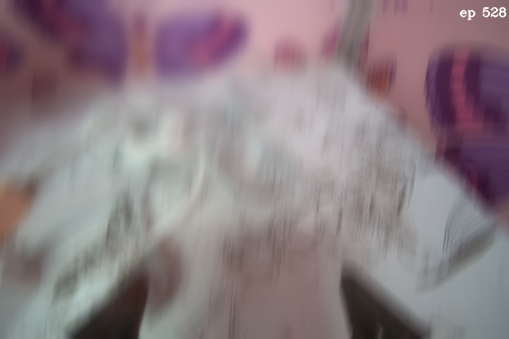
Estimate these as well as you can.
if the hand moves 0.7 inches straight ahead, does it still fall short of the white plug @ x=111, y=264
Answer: yes
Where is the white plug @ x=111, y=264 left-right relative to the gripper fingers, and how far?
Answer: left by 4.0 inches
